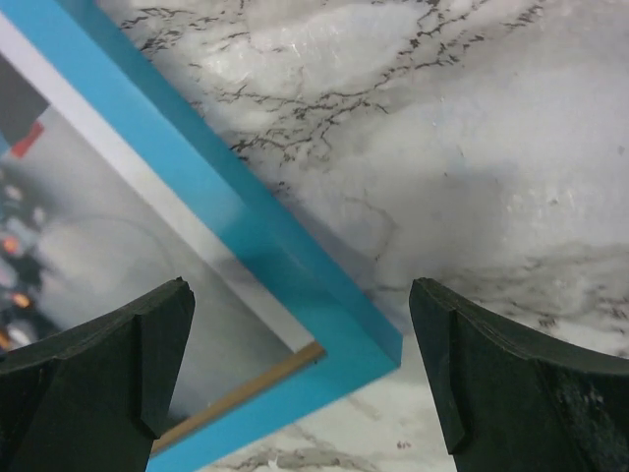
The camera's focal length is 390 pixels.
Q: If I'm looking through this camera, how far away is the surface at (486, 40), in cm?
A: Roughly 11.7 centimetres
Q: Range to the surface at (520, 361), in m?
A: Roughly 0.071 metres
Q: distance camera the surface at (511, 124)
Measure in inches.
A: Roughly 4.9 inches
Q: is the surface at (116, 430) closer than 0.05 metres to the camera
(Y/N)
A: N
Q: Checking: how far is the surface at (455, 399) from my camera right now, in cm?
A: Roughly 10.5 centimetres
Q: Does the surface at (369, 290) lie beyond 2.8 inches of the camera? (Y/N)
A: Y
